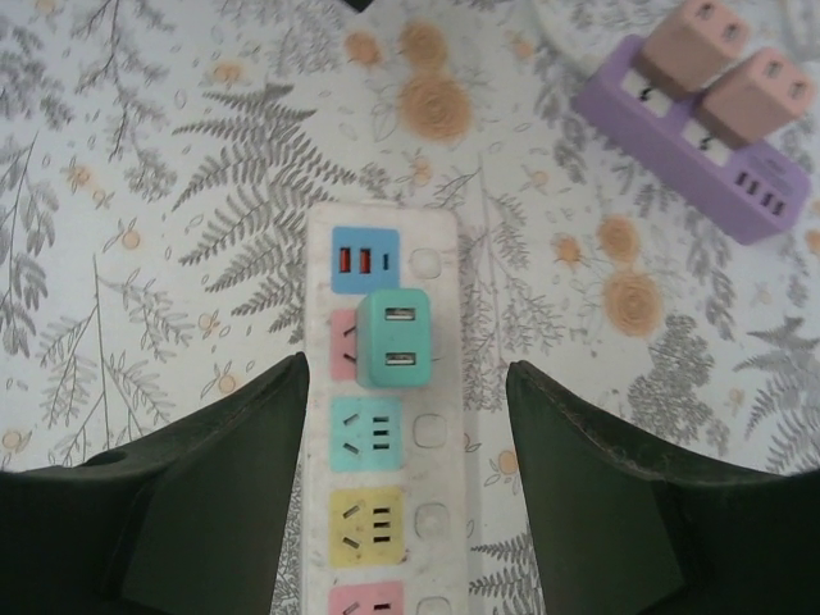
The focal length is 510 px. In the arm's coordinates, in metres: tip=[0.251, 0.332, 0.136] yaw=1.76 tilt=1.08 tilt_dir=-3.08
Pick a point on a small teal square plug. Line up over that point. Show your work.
Small teal square plug: pixel (393, 337)
Spot straight below the gripper: (377, 379)
Error right in the image: about 0.006 m
Error up in the image: about 0.016 m
Image right, in the arm's axes = (cos(yaw), sin(yaw)) = (cos(1.76), sin(1.76)) = (-0.188, 0.982)
Image up, in the arm's axes = (-sin(yaw), cos(yaw)) = (-0.982, -0.188)
Move = error right * image right + error up * image up = 0.006 * (-0.188, 0.982) + 0.016 * (-0.982, -0.188) = (-0.017, 0.003) m
Target = tip + move = (0.251, 0.332) + (-0.017, 0.003) = (0.234, 0.335) m
Distance to move = sqrt((-0.017)^2 + 0.003^2) = 0.017 m
Lined up before the move (within 0.02 m)? 0.017 < 0.02, so yes
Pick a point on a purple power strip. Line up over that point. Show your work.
Purple power strip: pixel (666, 128)
Spot straight below the gripper: (377, 379)
Error right in the image: about 0.184 m
Error up in the image: about 0.158 m
Image right, in the arm's axes = (cos(yaw), sin(yaw)) = (cos(1.76), sin(1.76)) = (-0.188, 0.982)
Image up, in the arm's axes = (-sin(yaw), cos(yaw)) = (-0.982, -0.188)
Move = error right * image right + error up * image up = 0.184 * (-0.188, 0.982) + 0.158 * (-0.982, -0.188) = (-0.190, 0.151) m
Target = tip + move = (0.251, 0.332) + (-0.190, 0.151) = (0.061, 0.483) m
Distance to move = sqrt((-0.190)^2 + 0.151^2) = 0.243 m
Lined up before the move (within 0.02 m)? 0.243 >= 0.02, so no
